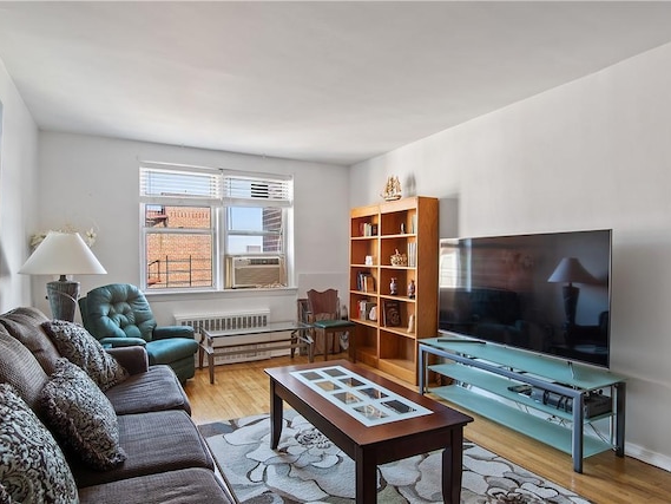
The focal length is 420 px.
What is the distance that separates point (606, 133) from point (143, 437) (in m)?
3.21

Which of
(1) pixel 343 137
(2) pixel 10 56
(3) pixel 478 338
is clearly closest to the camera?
(2) pixel 10 56

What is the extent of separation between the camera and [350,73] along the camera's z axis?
112 inches

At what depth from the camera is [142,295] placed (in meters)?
4.23

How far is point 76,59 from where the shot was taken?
2.60 m

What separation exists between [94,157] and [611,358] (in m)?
4.86

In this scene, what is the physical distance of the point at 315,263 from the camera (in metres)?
5.56

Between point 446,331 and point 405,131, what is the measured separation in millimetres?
1949

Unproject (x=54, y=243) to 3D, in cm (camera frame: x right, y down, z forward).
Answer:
(-198, -6, 293)

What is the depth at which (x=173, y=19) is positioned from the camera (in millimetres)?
2160

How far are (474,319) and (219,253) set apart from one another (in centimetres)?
302

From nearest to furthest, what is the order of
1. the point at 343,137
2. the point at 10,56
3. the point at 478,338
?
the point at 10,56 → the point at 478,338 → the point at 343,137

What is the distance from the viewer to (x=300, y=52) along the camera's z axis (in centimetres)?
254

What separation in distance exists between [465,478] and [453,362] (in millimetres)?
1613

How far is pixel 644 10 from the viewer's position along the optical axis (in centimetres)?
215

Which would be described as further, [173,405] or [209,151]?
[209,151]

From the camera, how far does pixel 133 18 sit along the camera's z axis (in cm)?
215

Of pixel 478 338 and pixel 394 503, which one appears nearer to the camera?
pixel 394 503

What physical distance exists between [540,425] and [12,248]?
152 inches

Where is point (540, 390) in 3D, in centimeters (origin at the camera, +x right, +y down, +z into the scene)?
(135, 91, 281)

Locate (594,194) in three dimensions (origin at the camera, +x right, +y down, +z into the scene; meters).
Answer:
(1.74, -0.39, 2.88)

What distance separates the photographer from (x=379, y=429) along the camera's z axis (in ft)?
6.30

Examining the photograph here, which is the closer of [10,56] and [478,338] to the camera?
[10,56]
